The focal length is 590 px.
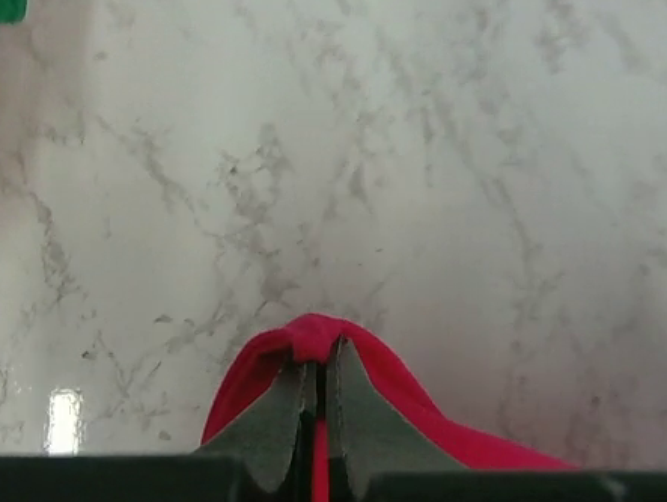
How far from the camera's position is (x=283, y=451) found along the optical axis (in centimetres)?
7.9

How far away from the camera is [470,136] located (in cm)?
58.4

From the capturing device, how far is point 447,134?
1.894 feet

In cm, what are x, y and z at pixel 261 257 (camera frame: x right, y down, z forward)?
(-6.2, 0.5, 50.2)

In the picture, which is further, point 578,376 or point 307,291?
point 578,376

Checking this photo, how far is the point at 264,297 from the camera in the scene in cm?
49.6

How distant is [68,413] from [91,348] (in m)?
0.051

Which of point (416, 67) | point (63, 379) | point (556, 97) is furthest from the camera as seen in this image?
point (556, 97)

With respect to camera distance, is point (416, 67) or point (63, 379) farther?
point (416, 67)

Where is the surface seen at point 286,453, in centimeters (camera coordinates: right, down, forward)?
(-0.6, 2.7, 7.8)

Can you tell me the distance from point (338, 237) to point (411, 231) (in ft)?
0.234

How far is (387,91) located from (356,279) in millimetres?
186

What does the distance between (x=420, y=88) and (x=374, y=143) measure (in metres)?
0.079

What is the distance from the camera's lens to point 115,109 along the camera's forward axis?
1.622ft

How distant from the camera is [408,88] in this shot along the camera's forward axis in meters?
0.576

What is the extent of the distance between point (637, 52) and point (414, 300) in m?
0.400

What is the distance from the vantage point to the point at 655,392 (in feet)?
1.916

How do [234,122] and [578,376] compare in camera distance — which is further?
[578,376]

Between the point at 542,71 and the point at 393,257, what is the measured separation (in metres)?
0.268

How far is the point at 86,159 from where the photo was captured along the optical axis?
1.575ft

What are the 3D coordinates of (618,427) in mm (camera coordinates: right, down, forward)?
(277, 171, 564)

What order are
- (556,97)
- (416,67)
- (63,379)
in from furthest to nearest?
(556,97), (416,67), (63,379)

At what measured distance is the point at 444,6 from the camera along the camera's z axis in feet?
1.989
